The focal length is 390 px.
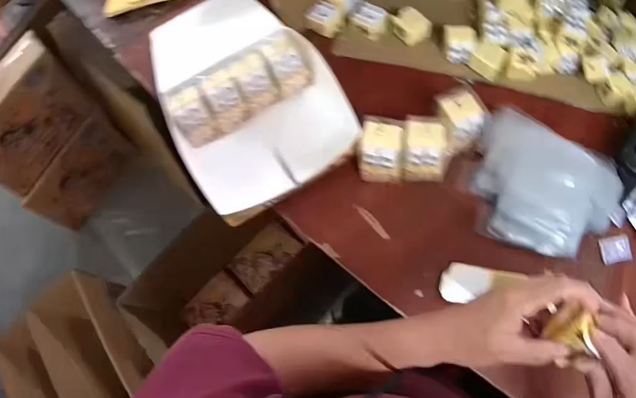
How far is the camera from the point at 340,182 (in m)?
0.509

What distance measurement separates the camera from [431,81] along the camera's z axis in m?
0.533

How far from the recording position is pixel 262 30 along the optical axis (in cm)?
52.5

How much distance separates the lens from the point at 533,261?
0.443 m

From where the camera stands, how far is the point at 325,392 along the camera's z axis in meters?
0.313

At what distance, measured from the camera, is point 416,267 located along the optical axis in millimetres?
467

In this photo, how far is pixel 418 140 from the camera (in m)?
0.436

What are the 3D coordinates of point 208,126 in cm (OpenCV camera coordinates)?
(-15.8, -10.1, 53.2)

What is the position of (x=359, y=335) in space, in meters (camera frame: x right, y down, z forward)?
(0.038, 0.125, 0.336)

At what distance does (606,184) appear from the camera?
0.406 m

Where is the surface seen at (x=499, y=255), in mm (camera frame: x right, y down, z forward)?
(229, 77, 450)

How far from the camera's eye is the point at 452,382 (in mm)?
426
